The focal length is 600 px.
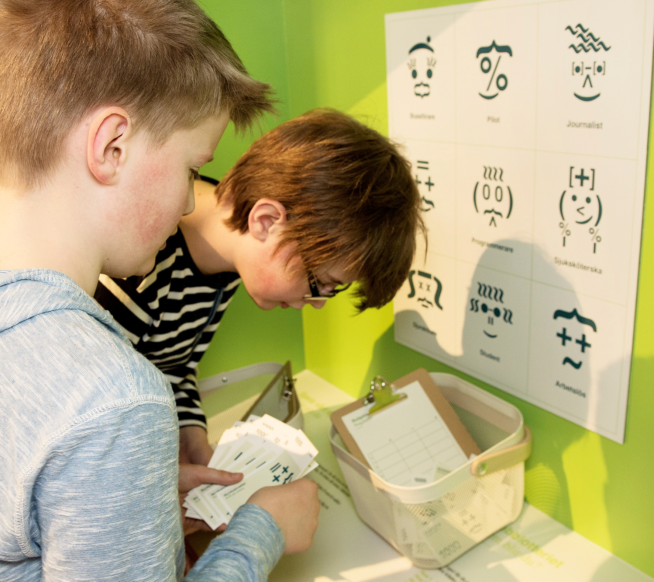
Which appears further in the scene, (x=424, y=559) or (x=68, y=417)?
(x=424, y=559)

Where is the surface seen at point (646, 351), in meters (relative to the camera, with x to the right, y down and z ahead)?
(0.40, 0.08, 0.75)

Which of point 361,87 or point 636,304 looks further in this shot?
point 361,87

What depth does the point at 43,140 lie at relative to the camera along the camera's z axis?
47 cm

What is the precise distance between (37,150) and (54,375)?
7.2 inches

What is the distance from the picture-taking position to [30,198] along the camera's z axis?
48 cm

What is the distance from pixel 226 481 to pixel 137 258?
1.41ft

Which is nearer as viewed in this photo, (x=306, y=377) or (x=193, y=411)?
(x=193, y=411)

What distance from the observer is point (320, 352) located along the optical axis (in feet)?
4.70

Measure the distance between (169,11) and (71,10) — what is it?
0.25 feet

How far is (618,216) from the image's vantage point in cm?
74

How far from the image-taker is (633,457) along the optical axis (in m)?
0.81

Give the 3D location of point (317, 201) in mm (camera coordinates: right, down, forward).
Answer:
(-12, -123, 814)

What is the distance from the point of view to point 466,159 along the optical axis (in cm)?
93

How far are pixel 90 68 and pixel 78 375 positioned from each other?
0.78 feet

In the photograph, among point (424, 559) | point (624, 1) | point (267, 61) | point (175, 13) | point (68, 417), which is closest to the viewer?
point (68, 417)

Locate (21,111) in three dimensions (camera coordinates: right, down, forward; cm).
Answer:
(-24, -14, 48)

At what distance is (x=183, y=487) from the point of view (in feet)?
2.88

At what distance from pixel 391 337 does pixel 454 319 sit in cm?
20

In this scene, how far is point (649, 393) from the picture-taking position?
765mm

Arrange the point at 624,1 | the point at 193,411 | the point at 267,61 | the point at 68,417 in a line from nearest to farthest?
the point at 68,417 → the point at 624,1 → the point at 193,411 → the point at 267,61

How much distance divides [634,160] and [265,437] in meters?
0.62

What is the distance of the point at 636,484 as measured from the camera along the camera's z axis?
0.81 meters
